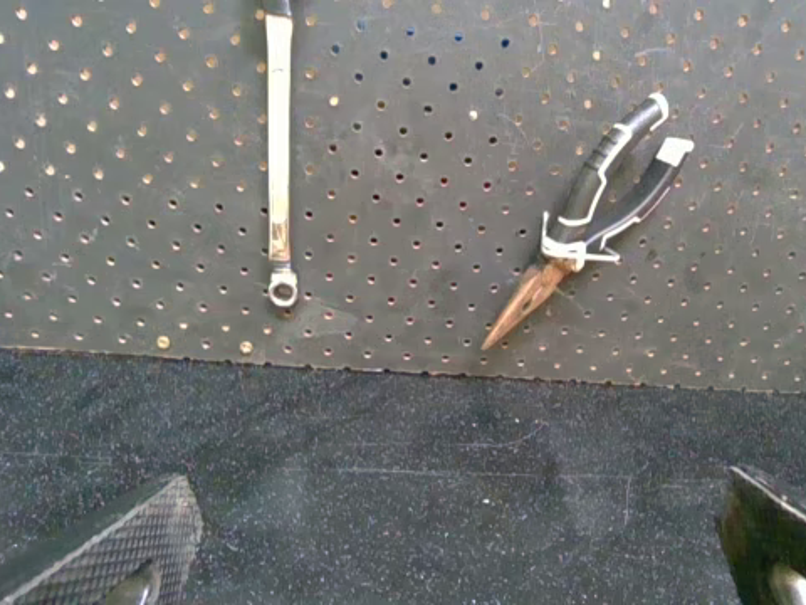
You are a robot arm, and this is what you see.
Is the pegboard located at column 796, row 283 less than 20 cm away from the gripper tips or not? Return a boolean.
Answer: false
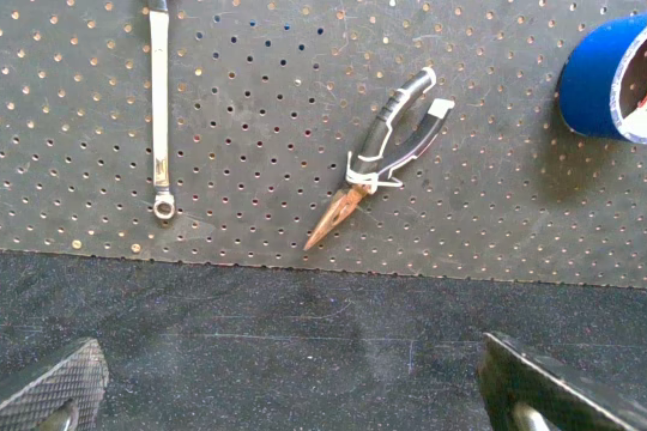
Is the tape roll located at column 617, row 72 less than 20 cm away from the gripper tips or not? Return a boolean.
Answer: false
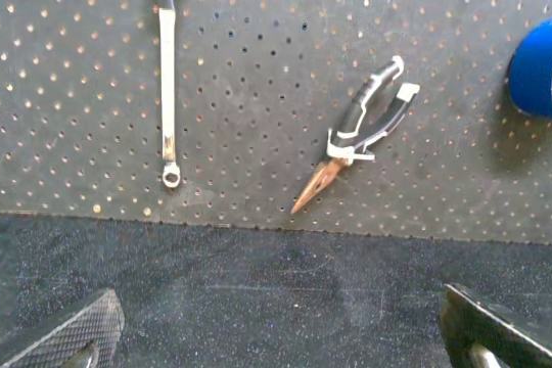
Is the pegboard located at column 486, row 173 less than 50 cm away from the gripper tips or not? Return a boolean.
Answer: true
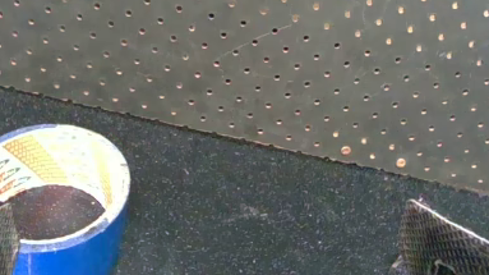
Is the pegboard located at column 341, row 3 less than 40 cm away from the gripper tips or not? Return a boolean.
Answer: true
